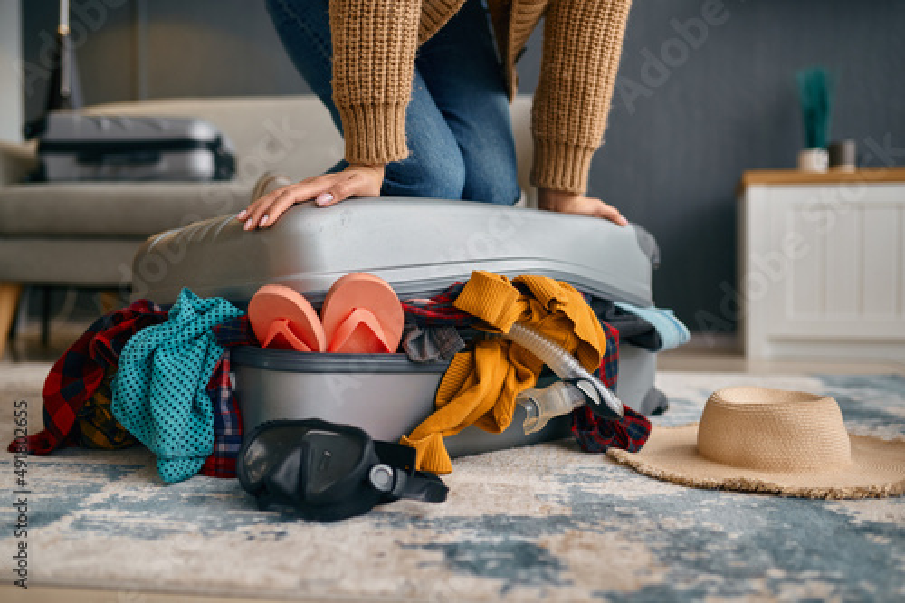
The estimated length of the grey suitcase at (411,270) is sixty-nine centimetres.
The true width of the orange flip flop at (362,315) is eleven centimetres.
